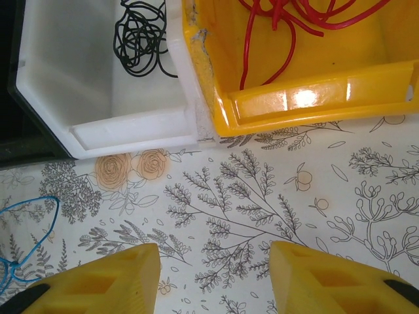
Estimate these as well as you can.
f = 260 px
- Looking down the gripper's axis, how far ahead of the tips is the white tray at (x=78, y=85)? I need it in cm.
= 13.9
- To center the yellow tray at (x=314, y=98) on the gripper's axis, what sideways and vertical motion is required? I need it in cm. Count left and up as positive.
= -5.6, +4.1
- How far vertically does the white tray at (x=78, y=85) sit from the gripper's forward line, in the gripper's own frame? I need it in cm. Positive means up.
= +3.8
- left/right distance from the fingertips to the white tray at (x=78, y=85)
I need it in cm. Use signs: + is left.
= +10.6
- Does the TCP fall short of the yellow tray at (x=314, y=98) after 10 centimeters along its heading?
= No.
